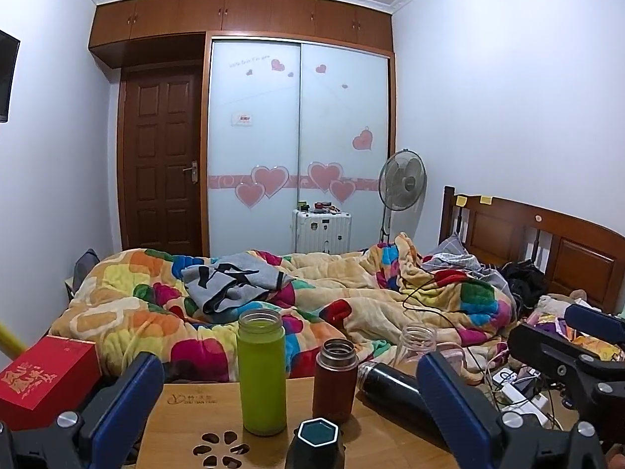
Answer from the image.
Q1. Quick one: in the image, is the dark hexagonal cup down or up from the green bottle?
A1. down

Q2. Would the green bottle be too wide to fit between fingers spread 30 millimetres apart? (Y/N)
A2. Y

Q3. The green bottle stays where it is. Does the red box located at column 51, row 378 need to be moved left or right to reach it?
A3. right

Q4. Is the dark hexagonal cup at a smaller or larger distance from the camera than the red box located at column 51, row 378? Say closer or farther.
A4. closer

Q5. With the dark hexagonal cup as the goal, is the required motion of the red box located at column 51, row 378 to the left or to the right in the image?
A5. right

